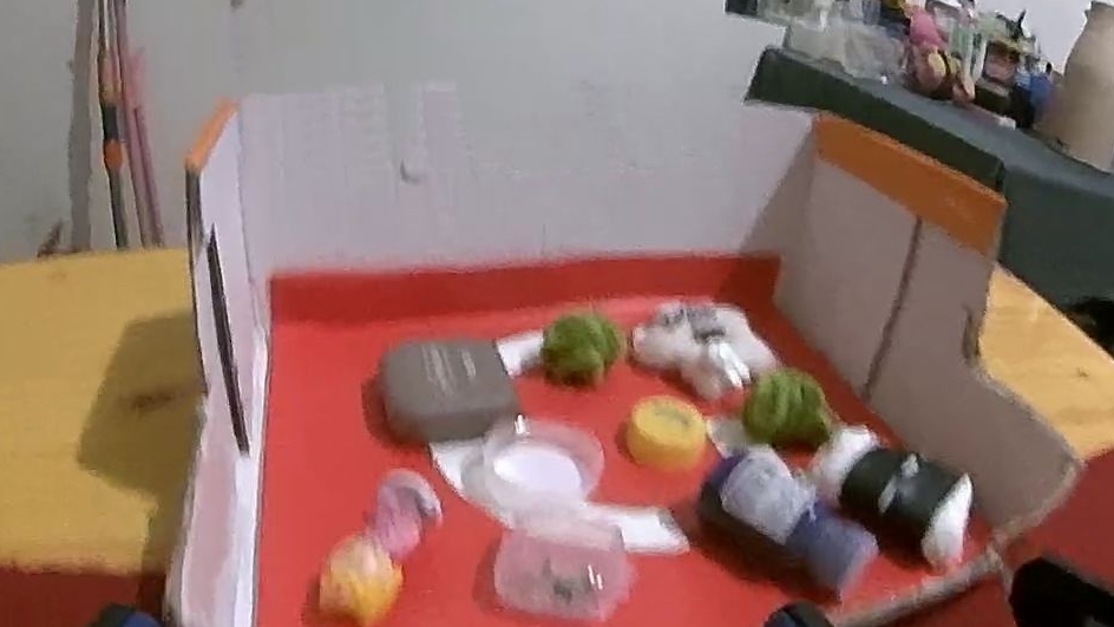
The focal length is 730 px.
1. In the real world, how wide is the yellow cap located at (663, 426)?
That'd be about 3.1cm.
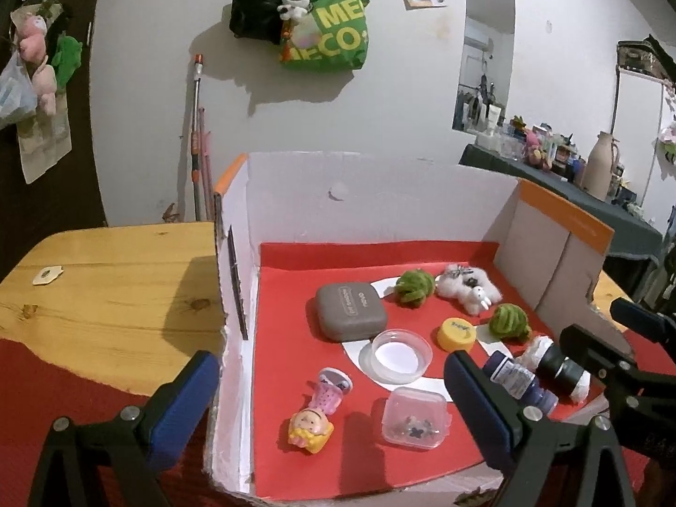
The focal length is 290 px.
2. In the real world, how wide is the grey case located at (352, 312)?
That'd be about 4.8cm.
